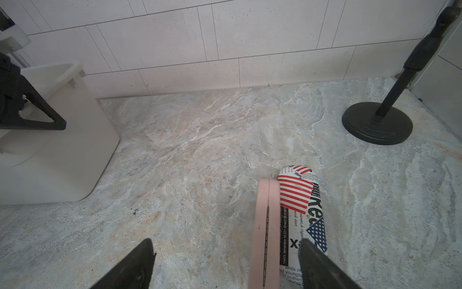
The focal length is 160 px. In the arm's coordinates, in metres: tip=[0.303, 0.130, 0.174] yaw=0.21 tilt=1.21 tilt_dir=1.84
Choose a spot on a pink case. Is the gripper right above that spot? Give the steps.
Pink case: pixel (267, 208)
Where the gripper would land: (244, 284)
Gap right in the image ≈ 0.038 m
Gap up in the image ≈ 0.063 m
Image right, in the arm's axes = (cos(yaw), sin(yaw)) = (cos(0.21), sin(0.21)) = (0.978, 0.208)
Image up, in the arm's axes = (-sin(yaw), cos(yaw)) = (-0.208, 0.978)
Move = gap right × image right + gap up × image up = 0.038 × (0.978, 0.208) + 0.063 × (-0.208, 0.978) = (0.024, 0.070) m
Target = tip + move = (0.303, 0.130) + (0.024, 0.070) = (0.327, 0.200) m
Length of the move = √(0.024² + 0.070²) = 0.074 m
Lined up (within 0.02 m)? 0.074 ≥ 0.02, so no
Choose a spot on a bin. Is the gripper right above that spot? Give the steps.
Bin: pixel (53, 164)
Where the gripper would land: (244, 284)
Gap right in the image ≈ -0.290 m
Gap up in the image ≈ 0.139 m
Image right, in the arm's axes = (cos(yaw), sin(yaw)) = (cos(0.21), sin(0.21)) = (0.978, 0.208)
Image up, in the arm's axes = (-sin(yaw), cos(yaw)) = (-0.208, 0.978)
Move = gap right × image right + gap up × image up = -0.290 × (0.978, 0.208) + 0.139 × (-0.208, 0.978) = (-0.313, 0.076) m
Target = tip + move = (0.303, 0.130) + (-0.313, 0.076) = (-0.010, 0.206) m
Length of the move = √((-0.313)² + 0.076²) = 0.322 m
Lined up (within 0.02 m)? 0.322 ≥ 0.02, so no
